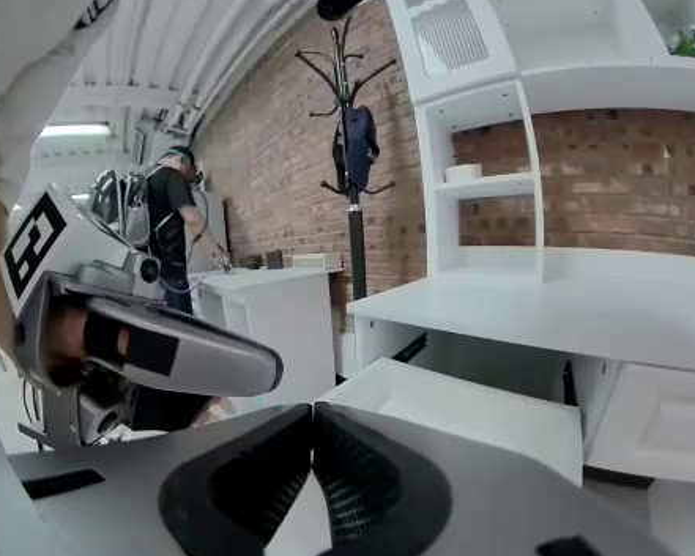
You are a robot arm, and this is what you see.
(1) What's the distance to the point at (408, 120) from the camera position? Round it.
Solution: Roughly 35 inches.
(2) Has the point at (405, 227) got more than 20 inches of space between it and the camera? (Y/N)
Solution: Y.
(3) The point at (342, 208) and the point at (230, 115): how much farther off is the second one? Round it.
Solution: Roughly 16 inches.
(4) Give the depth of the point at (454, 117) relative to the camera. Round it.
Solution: Roughly 28 inches.
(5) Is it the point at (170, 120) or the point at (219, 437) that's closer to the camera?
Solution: The point at (219, 437).
